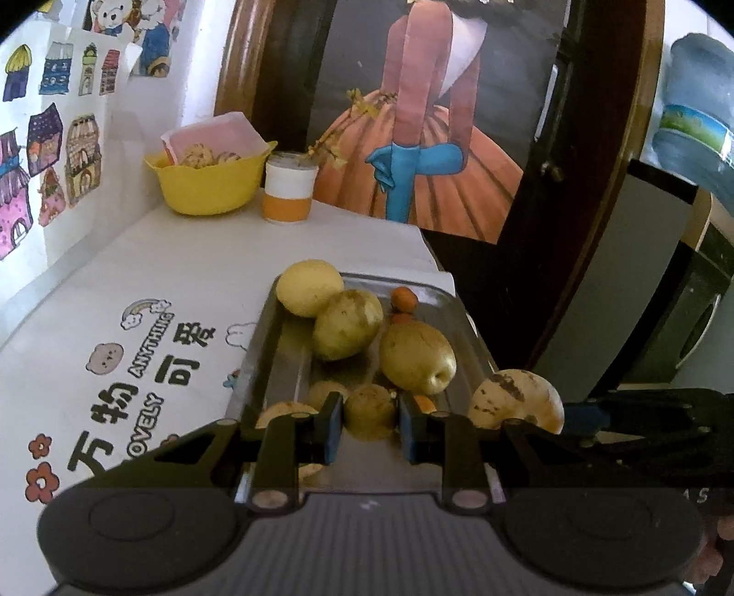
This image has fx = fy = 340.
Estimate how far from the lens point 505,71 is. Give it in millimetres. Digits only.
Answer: 663
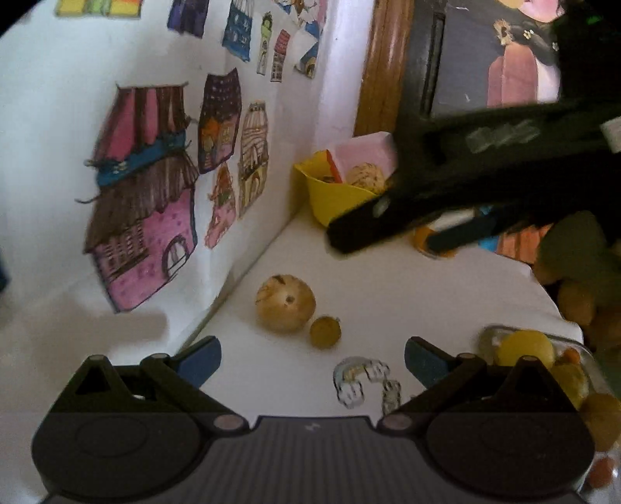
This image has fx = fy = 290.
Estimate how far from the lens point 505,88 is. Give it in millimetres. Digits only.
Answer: 519
